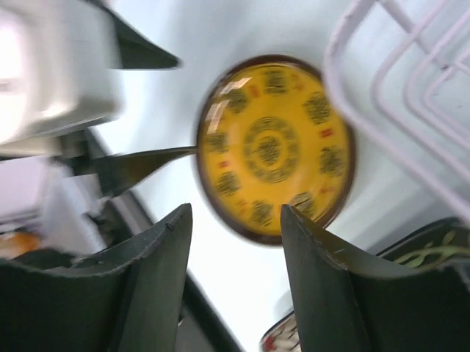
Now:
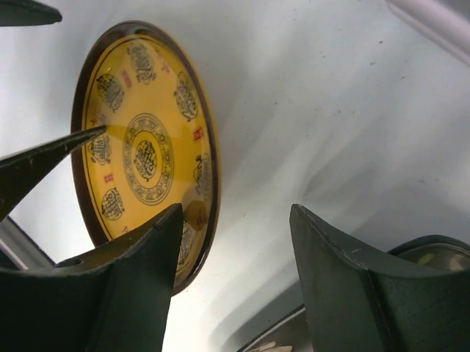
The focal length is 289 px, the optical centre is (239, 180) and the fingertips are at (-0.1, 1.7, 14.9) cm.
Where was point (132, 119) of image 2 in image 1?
[255, 121]
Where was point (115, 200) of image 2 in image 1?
[231, 181]
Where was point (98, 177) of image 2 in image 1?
[212, 163]
